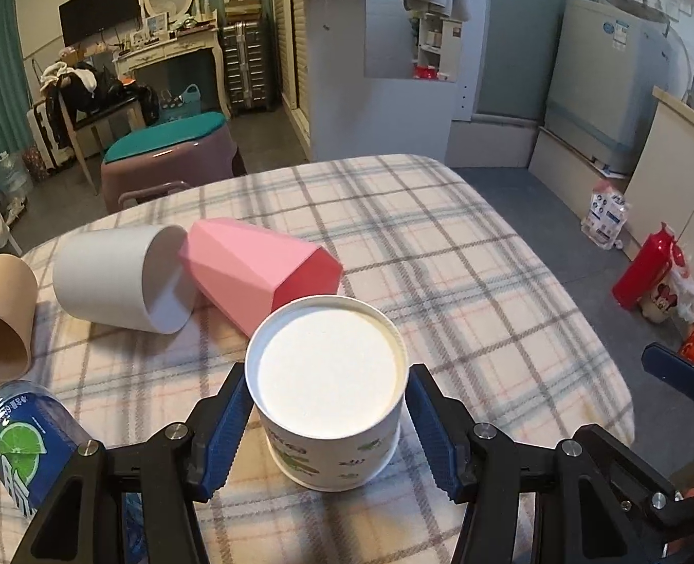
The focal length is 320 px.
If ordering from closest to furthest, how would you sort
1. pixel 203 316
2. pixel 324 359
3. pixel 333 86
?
pixel 324 359
pixel 203 316
pixel 333 86

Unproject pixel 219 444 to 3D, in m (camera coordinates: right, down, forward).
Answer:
(-0.035, 0.045, 0.073)

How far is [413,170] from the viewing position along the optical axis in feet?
1.124

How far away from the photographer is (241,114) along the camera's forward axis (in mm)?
1974

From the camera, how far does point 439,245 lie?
25.8 centimetres

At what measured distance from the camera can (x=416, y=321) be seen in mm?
206

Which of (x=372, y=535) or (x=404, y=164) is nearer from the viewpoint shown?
(x=372, y=535)

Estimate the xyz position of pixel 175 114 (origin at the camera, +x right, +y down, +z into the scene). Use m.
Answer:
(-0.938, -0.946, 1.393)

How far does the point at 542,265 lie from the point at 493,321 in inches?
3.66

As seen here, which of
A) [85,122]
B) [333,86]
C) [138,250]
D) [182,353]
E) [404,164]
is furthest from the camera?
[85,122]

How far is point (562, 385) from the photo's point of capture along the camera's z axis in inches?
6.66

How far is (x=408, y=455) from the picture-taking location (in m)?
0.147

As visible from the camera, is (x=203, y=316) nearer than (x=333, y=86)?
Yes

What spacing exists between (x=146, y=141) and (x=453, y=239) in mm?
697

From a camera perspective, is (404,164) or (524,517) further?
(404,164)

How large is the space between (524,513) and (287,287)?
0.594 feet

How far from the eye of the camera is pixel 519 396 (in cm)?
16.7

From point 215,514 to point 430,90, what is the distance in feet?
4.485

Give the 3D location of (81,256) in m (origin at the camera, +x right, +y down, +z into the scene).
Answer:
(-0.173, -0.018, 0.153)

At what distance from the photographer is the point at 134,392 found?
6.39 inches

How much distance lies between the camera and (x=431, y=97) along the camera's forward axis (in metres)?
1.102

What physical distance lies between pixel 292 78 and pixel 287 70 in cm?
17.6

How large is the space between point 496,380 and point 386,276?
108mm
